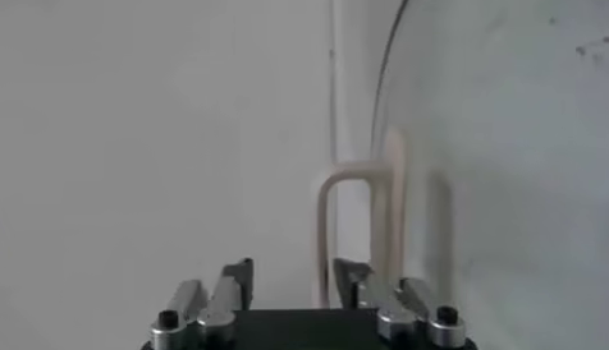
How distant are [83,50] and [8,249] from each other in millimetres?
314

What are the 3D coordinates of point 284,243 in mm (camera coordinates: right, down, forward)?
(-30, 100, 616)

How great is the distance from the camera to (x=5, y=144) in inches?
21.94

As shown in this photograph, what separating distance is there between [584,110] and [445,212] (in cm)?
10.6

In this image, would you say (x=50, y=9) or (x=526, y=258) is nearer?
(x=526, y=258)

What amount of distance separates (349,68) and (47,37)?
0.406m

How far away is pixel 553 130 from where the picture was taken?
143 mm

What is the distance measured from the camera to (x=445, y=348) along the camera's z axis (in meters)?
0.154

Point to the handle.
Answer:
[387,201]

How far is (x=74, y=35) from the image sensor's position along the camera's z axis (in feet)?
1.764

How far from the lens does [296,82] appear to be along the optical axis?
575 mm

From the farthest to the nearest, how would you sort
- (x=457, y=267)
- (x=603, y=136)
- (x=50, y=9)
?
1. (x=50, y=9)
2. (x=457, y=267)
3. (x=603, y=136)

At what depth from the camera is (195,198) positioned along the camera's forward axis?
59.3cm

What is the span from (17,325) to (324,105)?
0.569m

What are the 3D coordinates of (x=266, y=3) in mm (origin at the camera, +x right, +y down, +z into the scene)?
(-51, -228, 552)

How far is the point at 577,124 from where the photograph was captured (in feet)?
0.433

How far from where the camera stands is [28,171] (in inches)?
22.30

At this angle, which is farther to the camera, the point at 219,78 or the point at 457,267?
the point at 219,78
